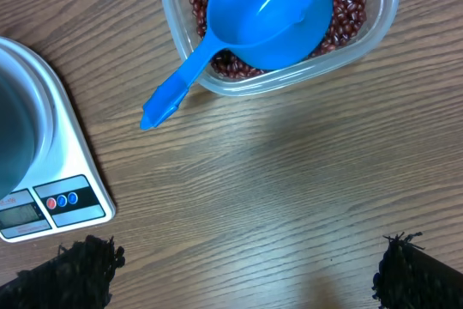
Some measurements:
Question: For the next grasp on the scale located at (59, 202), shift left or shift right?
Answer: left

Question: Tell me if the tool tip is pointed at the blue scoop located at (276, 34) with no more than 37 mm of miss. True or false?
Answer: false

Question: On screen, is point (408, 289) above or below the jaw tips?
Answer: below

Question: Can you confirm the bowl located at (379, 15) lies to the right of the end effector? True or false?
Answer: true

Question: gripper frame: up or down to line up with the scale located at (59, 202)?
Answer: down

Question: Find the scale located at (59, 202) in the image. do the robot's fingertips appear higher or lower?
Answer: lower

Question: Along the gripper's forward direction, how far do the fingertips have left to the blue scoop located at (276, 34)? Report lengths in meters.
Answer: 0.117 m

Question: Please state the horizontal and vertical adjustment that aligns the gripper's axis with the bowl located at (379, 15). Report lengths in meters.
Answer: right by 0.089 m, up by 0.078 m

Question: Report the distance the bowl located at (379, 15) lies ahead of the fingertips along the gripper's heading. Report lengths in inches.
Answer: 5.6 in

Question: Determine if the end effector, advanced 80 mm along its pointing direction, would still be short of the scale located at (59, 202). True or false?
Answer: true

